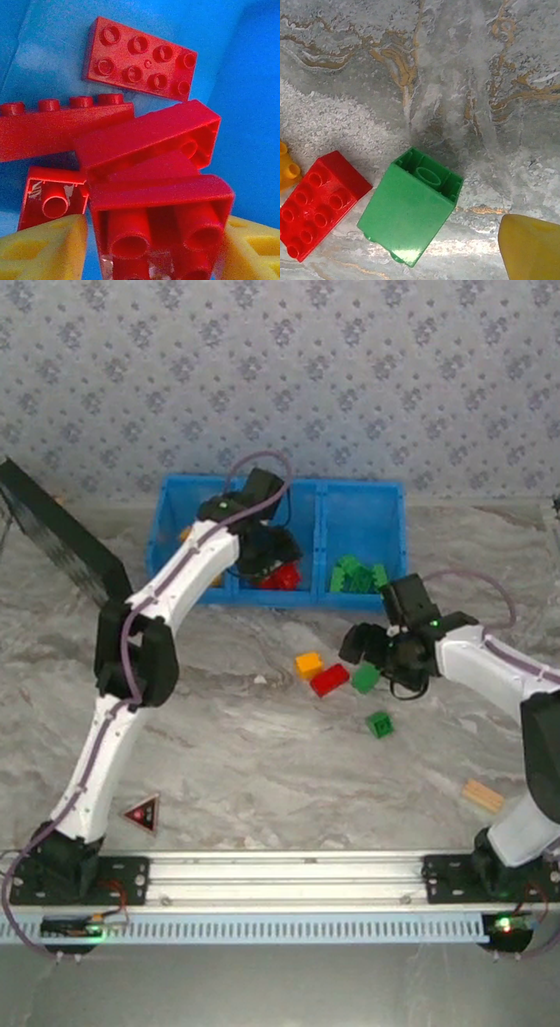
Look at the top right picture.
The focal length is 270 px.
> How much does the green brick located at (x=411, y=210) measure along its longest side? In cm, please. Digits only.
4.9
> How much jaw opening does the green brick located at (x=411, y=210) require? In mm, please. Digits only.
31
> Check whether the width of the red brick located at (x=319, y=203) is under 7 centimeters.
yes
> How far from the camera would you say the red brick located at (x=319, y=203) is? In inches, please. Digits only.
5.8
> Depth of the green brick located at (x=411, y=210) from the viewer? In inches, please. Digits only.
4.5
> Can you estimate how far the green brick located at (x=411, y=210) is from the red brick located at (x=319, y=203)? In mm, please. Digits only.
59
